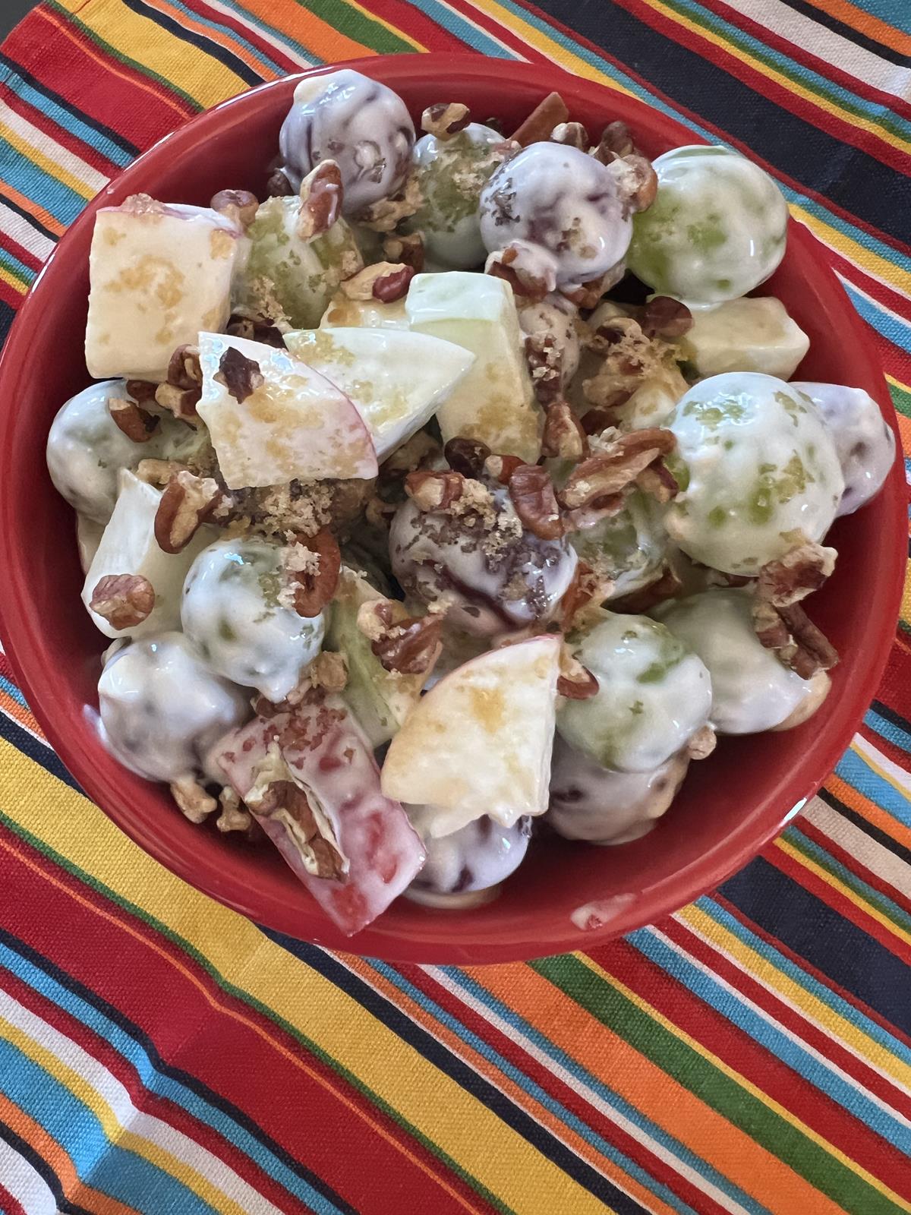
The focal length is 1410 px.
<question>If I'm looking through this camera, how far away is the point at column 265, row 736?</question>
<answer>roughly 8.3 inches</answer>
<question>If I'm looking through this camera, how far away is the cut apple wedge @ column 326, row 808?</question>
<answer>roughly 8.2 inches</answer>
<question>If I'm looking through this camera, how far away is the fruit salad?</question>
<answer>roughly 7.9 inches</answer>
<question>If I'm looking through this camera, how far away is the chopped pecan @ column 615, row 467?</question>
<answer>roughly 8.1 inches</answer>
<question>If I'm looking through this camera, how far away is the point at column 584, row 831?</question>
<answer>roughly 9.0 inches</answer>
